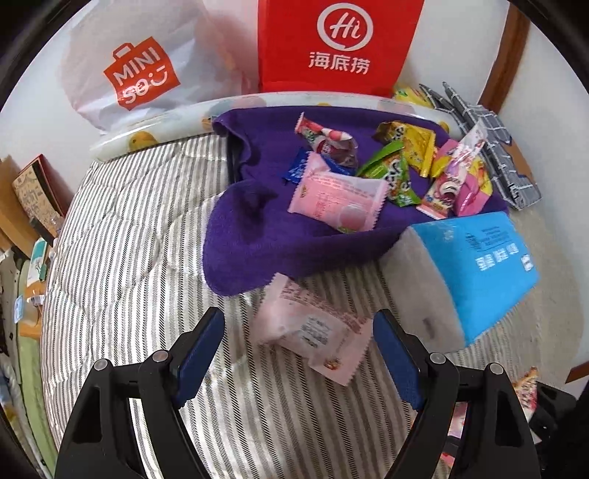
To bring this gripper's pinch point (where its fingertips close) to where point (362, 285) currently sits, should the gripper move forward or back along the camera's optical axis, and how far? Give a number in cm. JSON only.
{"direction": "forward", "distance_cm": 3.9}

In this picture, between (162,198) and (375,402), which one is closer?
(375,402)

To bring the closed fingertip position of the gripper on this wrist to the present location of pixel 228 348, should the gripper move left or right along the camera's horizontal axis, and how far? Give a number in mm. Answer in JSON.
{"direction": "left", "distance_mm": 47}

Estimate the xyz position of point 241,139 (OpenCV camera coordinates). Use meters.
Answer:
(-0.059, -0.113, 0.206)

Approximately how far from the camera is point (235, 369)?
13.0 centimetres

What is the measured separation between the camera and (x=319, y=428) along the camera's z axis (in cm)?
11.2

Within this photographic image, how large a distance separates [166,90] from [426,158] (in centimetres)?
34.6

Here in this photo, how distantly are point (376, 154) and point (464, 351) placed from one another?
190 millimetres

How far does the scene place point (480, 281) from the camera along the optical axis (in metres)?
0.112

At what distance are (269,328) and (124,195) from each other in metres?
0.223

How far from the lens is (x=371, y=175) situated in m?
0.191

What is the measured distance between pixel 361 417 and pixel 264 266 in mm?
121

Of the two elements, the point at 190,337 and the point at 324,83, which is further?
the point at 324,83

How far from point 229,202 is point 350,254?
0.297 feet

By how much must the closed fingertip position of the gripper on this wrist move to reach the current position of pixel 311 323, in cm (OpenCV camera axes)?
(0.8, 0.9, 0.1)

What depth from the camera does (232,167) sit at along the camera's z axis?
18.2cm

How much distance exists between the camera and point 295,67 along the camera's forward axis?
9.89 inches

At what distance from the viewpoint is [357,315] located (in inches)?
6.08

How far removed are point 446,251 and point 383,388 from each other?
10.2 centimetres

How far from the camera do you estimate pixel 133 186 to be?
0.666ft

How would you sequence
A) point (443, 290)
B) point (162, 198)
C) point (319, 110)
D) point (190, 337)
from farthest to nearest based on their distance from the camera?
point (319, 110) → point (162, 198) → point (443, 290) → point (190, 337)

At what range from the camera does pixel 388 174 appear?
0.183 m

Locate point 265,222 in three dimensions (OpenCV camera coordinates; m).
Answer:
(-0.027, -0.023, 0.180)

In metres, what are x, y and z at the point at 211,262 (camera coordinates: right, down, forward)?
(-0.057, 0.007, 0.138)

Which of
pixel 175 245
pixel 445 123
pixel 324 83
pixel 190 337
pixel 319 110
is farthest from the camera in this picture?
pixel 445 123

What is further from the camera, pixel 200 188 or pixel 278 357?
pixel 200 188

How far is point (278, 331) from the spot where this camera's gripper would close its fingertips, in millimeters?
18
